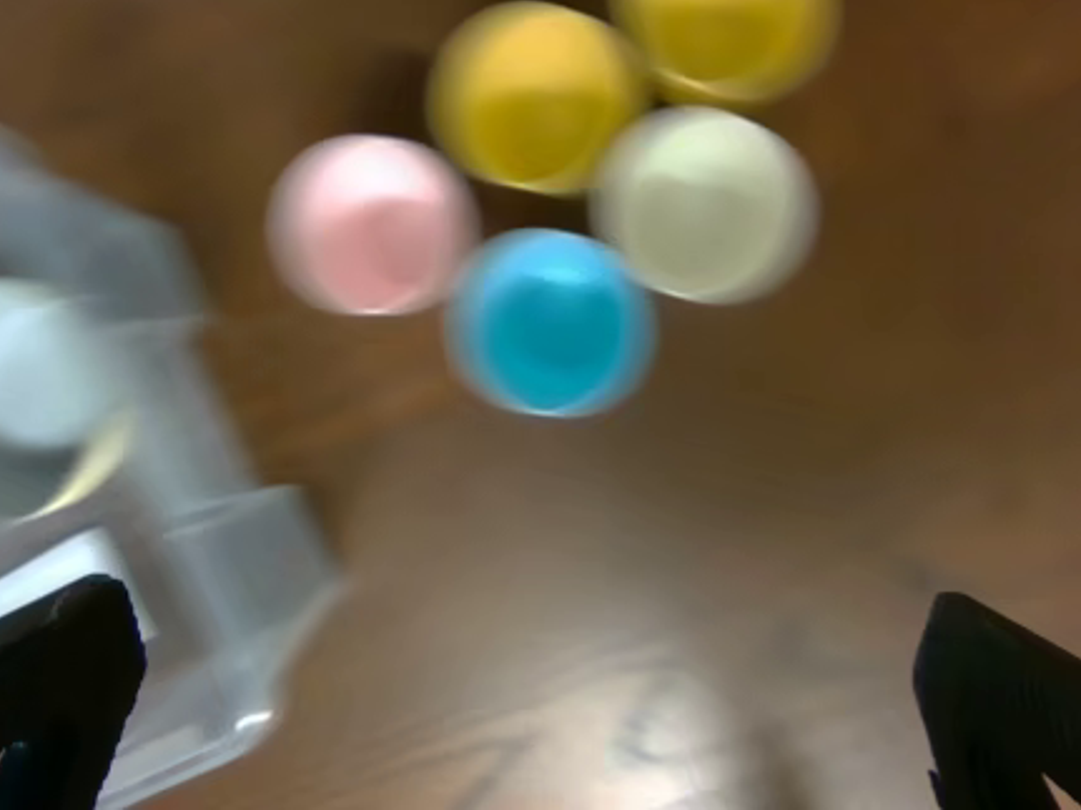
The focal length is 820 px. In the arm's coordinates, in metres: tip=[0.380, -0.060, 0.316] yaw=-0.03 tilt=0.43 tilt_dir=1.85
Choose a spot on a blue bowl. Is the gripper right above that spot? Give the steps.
Blue bowl: at (550, 317)
Where the gripper would land: (606, 410)
Offset right in the image ≈ -0.021 m
Offset up in the image ≈ 0.046 m
Image right, in the arm's axes = (cos(yaw), sin(yaw)) = (cos(-0.03), sin(-0.03)) = (1.000, -0.030)
Image up, in the arm's axes = (-sin(yaw), cos(yaw)) = (0.030, 1.000)
Move = offset right × image right + offset up × image up = -0.021 × (1.000, -0.030) + 0.046 × (0.030, 1.000) = (-0.020, 0.047) m
New position = tip + move = (0.380, -0.060) + (-0.020, 0.047) = (0.360, -0.013) m
Length of the move = √((-0.020)² + 0.047²) = 0.051 m
Lined up (within 0.02 m)? 0.051 ≥ 0.02, so no
